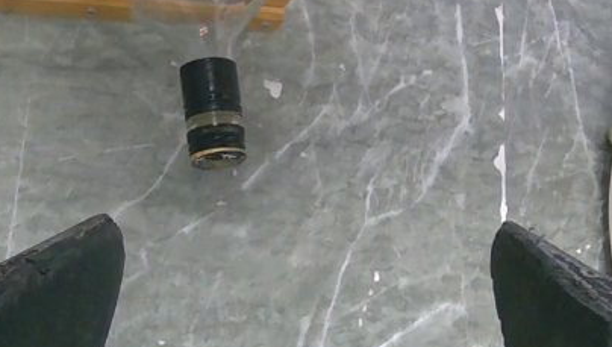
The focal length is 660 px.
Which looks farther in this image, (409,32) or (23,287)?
(409,32)

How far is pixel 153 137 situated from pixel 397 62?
180 millimetres

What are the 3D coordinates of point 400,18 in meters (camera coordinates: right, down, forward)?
(0.069, -0.112, 0.467)

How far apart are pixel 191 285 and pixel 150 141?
8.5 cm

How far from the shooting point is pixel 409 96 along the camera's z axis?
45.5 cm

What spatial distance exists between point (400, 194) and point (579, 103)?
7.54 inches

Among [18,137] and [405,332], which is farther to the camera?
[405,332]

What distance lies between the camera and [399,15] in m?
0.47

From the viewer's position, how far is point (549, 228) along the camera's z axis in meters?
0.48

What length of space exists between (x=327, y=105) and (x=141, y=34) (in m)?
0.12

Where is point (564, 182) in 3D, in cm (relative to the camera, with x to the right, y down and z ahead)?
(19.8, 0.7, 49.2)

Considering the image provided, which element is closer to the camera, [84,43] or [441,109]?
[84,43]

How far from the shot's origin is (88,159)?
0.36m

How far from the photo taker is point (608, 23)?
1.817ft

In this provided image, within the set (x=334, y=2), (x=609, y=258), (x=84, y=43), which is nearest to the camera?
(x=84, y=43)

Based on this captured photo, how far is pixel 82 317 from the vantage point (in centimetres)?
12.9

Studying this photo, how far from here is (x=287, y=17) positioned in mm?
431

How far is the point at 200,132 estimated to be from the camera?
32.3cm

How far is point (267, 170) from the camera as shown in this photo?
402mm

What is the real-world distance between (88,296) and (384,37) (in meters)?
0.36

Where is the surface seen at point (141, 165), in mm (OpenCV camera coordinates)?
(-92, -5, 374)

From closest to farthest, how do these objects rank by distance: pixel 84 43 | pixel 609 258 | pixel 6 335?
pixel 6 335 → pixel 84 43 → pixel 609 258

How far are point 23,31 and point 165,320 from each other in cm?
17.8
